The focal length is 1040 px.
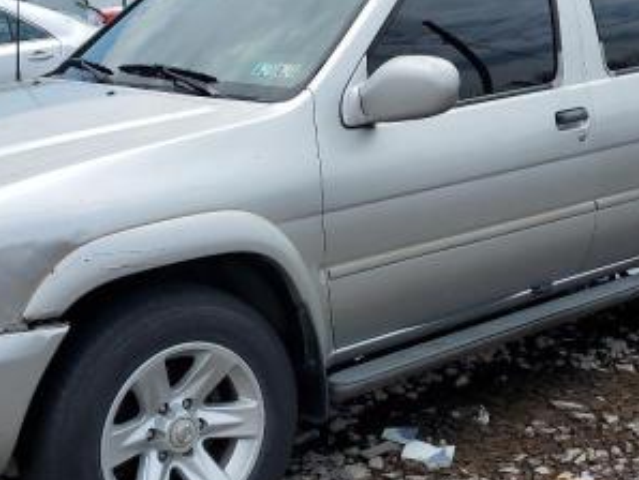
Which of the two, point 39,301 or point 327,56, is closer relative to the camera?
point 39,301

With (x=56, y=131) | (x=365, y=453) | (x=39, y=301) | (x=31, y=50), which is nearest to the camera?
(x=39, y=301)

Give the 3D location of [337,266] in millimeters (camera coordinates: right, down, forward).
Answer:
(55, 82, 3184)

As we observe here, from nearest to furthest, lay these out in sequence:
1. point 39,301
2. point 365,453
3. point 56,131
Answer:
1. point 39,301
2. point 56,131
3. point 365,453

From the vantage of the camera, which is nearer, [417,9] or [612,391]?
[417,9]

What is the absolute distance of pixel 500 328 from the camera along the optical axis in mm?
3662

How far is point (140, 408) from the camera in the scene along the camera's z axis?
2.87 m

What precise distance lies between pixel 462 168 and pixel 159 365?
1239 millimetres

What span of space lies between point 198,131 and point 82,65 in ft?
4.05

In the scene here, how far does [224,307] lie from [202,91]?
81cm

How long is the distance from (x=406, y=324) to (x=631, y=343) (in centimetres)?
166

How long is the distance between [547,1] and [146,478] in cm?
224

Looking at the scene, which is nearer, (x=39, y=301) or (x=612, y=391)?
(x=39, y=301)

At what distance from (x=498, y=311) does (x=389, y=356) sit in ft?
1.86

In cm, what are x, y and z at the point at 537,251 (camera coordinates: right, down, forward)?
(78, 4, 377)

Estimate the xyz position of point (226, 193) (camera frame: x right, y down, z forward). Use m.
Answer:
(-0.26, -0.13, 2.88)

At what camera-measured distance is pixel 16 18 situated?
849cm

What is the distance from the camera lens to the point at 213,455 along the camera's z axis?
10.2ft

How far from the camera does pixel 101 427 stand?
106 inches

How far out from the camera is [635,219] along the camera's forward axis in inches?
162

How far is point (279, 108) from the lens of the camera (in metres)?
3.08

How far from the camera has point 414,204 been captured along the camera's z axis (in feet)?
10.9

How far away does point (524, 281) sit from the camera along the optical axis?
3795mm
